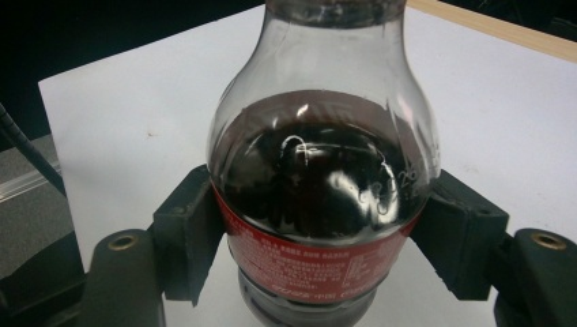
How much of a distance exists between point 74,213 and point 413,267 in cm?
25.1

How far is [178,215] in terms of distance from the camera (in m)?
0.07

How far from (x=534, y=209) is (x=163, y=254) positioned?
9.36 inches

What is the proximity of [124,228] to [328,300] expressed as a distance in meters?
0.19

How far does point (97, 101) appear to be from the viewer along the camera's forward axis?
33.2cm

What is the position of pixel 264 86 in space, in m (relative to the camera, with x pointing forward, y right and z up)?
(0.070, -0.005, 0.018)

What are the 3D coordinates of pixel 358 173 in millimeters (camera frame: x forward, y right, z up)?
(66, 16, -2)

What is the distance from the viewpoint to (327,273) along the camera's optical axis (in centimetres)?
7.3

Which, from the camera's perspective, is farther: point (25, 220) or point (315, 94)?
point (25, 220)

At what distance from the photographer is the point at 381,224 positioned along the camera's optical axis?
6.8 cm

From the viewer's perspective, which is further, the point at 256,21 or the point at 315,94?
the point at 256,21

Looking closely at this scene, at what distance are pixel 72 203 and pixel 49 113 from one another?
0.15 meters

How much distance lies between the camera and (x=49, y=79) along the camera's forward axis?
1.230 feet

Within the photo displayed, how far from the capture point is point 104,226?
0.723 feet

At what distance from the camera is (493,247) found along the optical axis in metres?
0.07

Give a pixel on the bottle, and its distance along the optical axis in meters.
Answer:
[320, 179], 0.066 meters

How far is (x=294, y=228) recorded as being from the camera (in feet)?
0.22

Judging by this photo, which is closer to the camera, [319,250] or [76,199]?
[319,250]
